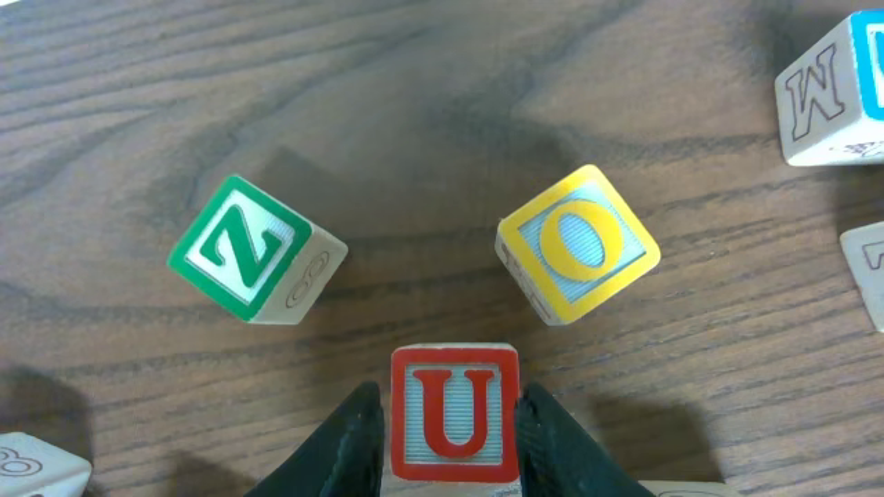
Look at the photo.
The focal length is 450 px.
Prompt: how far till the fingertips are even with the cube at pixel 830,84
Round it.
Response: 5 cm

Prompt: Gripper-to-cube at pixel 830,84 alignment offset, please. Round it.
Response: Right by 10 cm / up by 6 cm

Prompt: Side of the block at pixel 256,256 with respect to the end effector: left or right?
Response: Left

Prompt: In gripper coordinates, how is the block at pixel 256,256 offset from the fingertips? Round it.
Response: Left by 5 cm / up by 2 cm / forward by 3 cm

